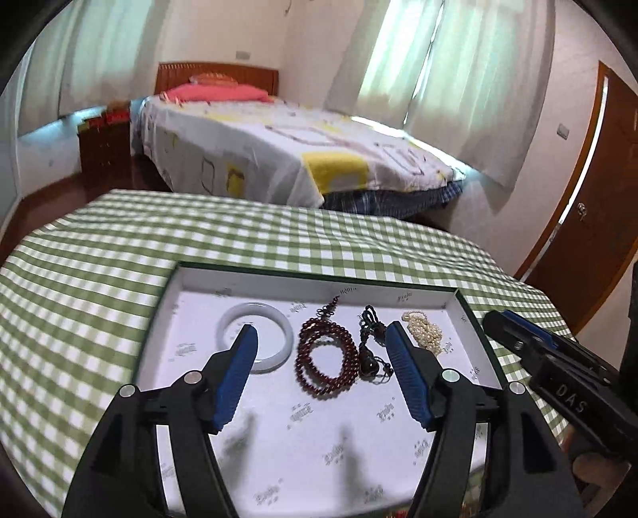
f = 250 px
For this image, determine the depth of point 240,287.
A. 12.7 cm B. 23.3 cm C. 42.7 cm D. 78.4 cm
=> B
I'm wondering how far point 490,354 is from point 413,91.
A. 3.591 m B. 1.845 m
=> B
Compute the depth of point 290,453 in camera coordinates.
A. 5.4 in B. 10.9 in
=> A
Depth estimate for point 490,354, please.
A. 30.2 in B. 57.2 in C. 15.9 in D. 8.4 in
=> D
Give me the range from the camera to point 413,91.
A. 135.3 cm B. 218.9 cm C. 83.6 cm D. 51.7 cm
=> A
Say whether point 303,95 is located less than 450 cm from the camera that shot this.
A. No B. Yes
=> B
